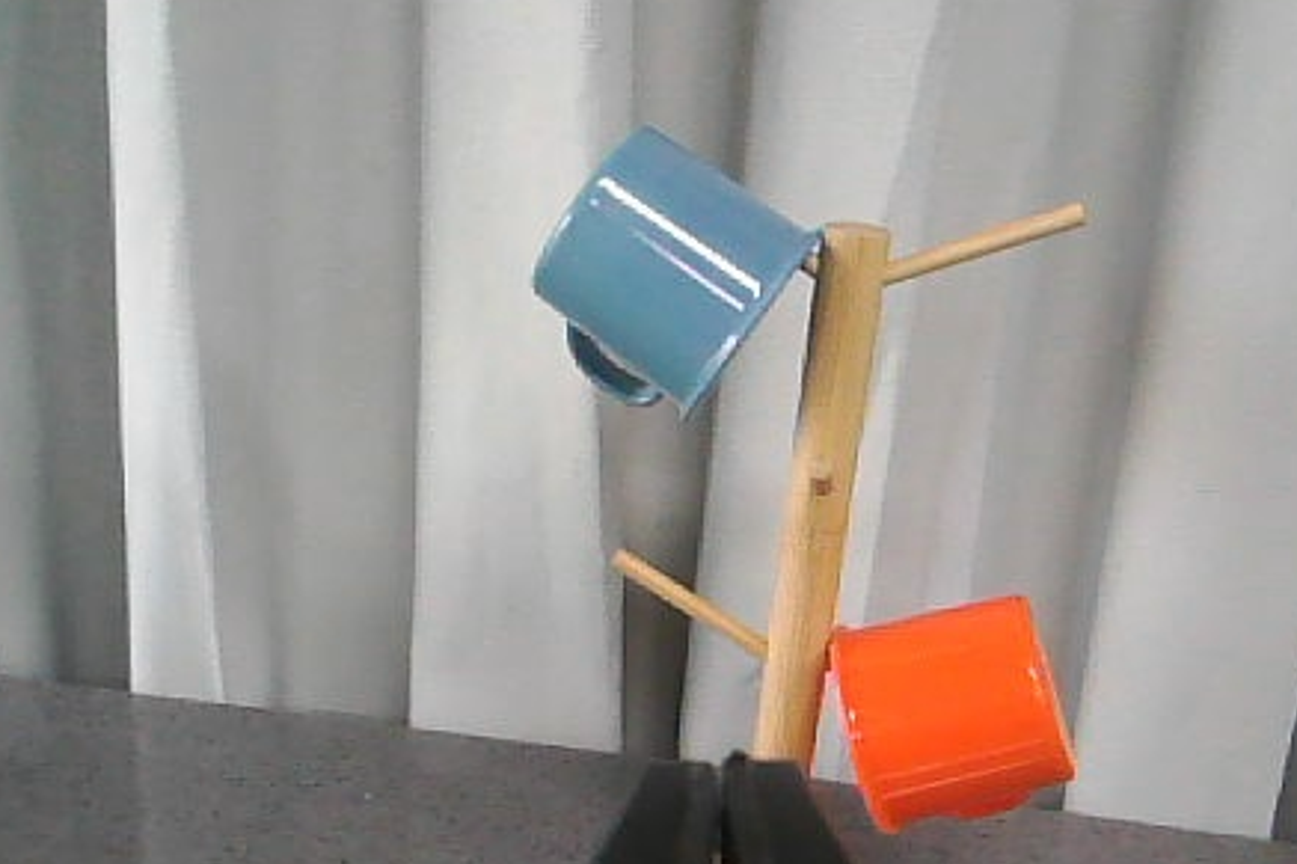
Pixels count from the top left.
the cup at pixel (666, 265) width estimate:
7 cm.
sensor-to-cup at pixel (666, 265) distance:
44 cm.
